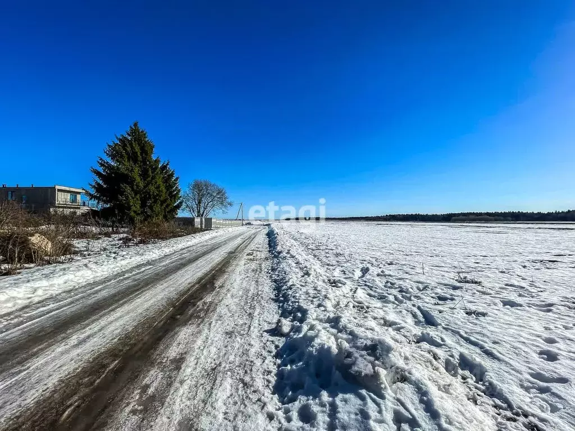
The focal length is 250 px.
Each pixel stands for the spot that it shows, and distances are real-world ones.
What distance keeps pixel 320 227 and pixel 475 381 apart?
140 ft

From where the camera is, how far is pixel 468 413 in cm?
207

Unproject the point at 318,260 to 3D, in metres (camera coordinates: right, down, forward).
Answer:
(1.21, 1.73, 9.70)

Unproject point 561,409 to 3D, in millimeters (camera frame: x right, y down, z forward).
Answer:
(2304, 1637, 2102)

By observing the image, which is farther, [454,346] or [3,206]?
[3,206]

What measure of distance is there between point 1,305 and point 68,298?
0.95m

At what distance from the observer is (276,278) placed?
23.0 feet

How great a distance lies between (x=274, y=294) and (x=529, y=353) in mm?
4122

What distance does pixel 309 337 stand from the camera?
3.35 m

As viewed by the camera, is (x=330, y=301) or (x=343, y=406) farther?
(x=330, y=301)

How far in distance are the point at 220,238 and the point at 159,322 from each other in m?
16.7

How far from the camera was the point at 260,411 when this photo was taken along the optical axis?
2.17 meters

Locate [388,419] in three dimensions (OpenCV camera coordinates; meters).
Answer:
(0.81, 1.63, 2.00)

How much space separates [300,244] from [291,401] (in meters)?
13.2

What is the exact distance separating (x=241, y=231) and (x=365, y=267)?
26.2 meters

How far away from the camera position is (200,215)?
203ft

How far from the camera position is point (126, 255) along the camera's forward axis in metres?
9.70

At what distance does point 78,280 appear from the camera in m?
6.53

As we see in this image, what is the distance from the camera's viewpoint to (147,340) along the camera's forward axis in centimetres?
342

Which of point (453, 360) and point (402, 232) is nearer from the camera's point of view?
point (453, 360)

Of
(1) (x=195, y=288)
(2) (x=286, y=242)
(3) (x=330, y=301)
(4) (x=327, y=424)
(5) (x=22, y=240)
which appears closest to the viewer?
(4) (x=327, y=424)

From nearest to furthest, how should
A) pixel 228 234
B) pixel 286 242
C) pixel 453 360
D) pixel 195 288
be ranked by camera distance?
pixel 453 360 → pixel 195 288 → pixel 286 242 → pixel 228 234

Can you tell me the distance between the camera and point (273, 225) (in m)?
54.6
